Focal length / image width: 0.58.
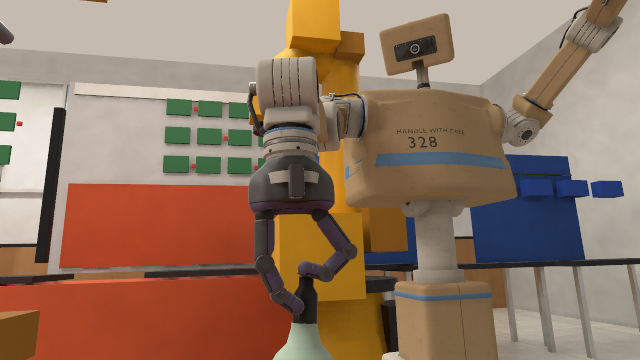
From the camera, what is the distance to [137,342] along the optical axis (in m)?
2.754

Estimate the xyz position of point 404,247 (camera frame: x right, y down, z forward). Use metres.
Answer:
(0.562, 0.449, 2.514)

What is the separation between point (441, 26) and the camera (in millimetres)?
973

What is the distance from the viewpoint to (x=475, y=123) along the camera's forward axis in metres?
1.012

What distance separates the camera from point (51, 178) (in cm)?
130.8

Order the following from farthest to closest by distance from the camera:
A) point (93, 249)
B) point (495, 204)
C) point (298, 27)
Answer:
1. point (495, 204)
2. point (93, 249)
3. point (298, 27)

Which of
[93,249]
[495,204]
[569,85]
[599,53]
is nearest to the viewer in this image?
[93,249]

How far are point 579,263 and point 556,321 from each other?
2.321 meters

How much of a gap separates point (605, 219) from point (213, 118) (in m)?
5.270

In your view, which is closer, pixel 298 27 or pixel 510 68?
pixel 298 27

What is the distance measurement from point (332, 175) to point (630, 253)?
4431mm

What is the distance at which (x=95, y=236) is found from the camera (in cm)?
367.3

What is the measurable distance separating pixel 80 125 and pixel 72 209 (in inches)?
34.25

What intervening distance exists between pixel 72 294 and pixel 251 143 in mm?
2164

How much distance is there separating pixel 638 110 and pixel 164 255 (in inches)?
229.66

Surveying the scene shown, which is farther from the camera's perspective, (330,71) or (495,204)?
(495,204)

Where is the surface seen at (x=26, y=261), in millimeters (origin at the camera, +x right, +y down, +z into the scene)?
(-4254, 1181, 5477)

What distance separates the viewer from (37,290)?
2.693m

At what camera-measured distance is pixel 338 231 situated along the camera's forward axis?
15.81 inches

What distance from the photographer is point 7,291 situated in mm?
2654

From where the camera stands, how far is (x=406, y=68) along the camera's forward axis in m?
1.040

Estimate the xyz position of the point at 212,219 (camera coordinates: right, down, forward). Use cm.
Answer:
(-112.0, 41.1, 393.6)

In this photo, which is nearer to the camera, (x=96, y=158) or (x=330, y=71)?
(x=330, y=71)
